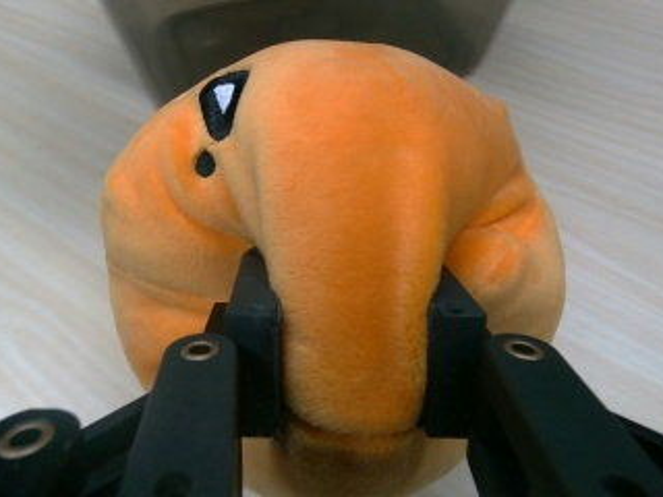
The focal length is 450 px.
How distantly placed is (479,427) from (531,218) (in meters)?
0.058

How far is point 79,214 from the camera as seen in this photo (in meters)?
0.219

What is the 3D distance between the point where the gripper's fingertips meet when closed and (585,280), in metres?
0.148

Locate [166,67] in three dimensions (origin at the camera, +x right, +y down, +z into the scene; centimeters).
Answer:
(-7.8, -8.5, 20.6)

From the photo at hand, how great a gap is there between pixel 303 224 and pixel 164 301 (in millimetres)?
47

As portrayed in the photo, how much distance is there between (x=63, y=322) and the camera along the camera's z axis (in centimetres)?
19.0

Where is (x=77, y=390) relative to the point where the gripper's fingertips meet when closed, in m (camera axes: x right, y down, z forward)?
(-0.104, 0.052, 0.063)

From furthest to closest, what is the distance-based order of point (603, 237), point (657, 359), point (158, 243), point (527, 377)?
point (603, 237) > point (657, 359) > point (158, 243) > point (527, 377)

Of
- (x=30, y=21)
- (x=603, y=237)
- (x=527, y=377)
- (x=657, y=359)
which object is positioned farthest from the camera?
(x=30, y=21)

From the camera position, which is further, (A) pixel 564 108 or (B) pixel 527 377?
(A) pixel 564 108

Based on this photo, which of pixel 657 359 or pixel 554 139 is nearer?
pixel 657 359

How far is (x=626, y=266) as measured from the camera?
0.213 m

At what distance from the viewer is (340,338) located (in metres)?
0.075

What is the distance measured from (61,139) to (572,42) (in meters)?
0.316

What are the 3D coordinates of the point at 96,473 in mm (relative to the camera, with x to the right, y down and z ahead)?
(-32, 31, 59)

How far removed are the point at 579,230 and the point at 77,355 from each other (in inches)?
9.22

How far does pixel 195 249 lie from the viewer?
94 mm

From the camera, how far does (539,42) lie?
29.3 centimetres

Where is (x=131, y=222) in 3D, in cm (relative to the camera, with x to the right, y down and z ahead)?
(-4.4, -0.6, 9.6)

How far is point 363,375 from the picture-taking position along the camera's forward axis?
0.244 ft

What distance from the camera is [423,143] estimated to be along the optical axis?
0.263 feet

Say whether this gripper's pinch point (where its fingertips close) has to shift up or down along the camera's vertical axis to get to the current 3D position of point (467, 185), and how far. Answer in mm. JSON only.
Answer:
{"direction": "up", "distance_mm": 19}

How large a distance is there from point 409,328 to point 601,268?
175 mm

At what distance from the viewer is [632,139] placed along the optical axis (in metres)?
0.252

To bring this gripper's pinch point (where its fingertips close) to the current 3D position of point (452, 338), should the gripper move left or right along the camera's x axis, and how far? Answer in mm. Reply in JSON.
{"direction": "right", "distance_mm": 19}

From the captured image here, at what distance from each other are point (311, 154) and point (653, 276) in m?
0.201
